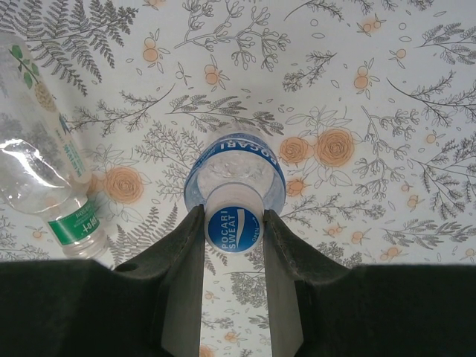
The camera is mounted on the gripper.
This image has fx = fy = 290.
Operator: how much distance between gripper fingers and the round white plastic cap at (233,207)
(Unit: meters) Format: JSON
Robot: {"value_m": 0.016}
